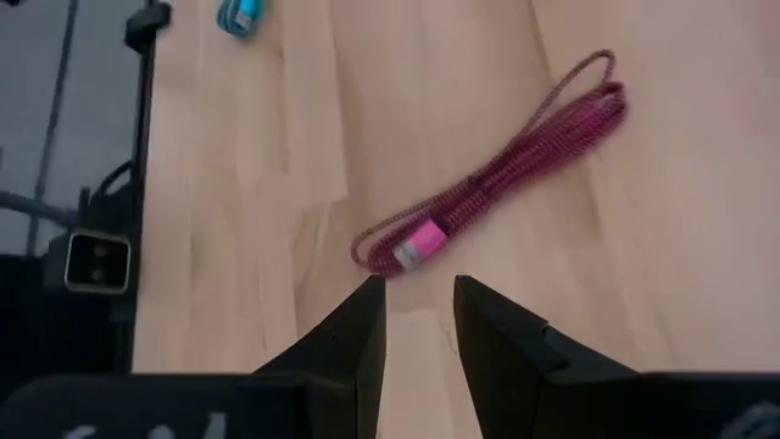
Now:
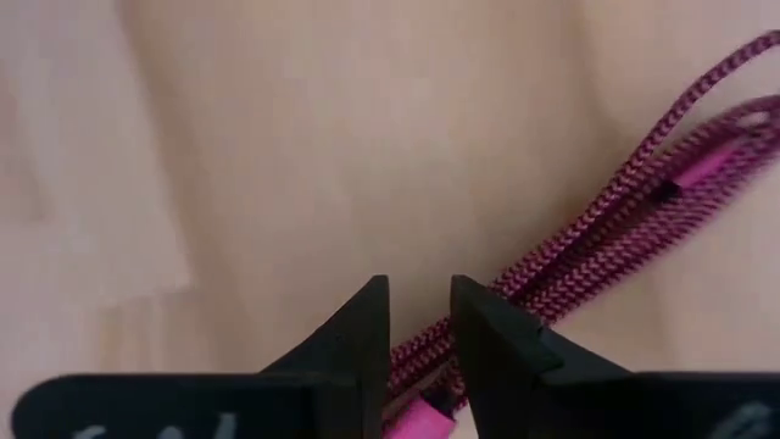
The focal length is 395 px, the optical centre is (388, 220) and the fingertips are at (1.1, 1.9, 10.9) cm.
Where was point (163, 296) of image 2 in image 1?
[331, 203]
